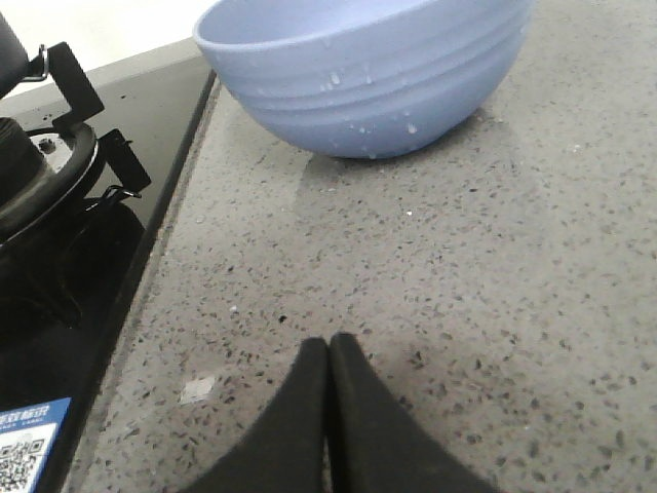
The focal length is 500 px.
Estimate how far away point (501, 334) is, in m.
0.145
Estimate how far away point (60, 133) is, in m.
0.349
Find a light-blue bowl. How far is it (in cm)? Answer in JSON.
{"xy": [369, 71], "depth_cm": 15.9}
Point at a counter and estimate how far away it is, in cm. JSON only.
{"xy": [462, 267], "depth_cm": 16.8}
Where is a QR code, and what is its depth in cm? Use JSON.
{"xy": [26, 442], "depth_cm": 15.6}
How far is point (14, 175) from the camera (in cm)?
29.5
